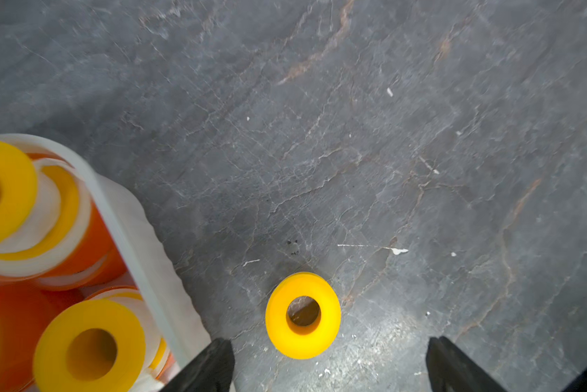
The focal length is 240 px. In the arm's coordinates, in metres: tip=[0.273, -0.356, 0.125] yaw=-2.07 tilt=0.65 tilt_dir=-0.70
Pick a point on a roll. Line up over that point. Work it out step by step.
Roll: at (97, 349)
Where the gripper would land: (311, 302)
Offset right in the image ≈ -0.134 m
Offset up in the image ≈ -0.020 m
Image right, in the arm's axes = (cos(yaw), sin(yaw)) = (cos(-2.07), sin(-2.07)) = (-0.479, -0.878)
Image up, in the arm's axes = (-sin(yaw), cos(yaw)) = (0.878, -0.479)
Move = offset right × image right + offset up × image up = -0.134 × (-0.479, -0.878) + (-0.020) × (0.878, -0.479) = (0.047, 0.127) m
Goal = tip + move = (0.273, -0.356) + (0.047, 0.127) = (0.320, -0.229) m
Distance to move = √(0.047² + 0.127²) = 0.135 m
Lined up before moving (within 0.02 m)? 0.135 ≥ 0.02, so no
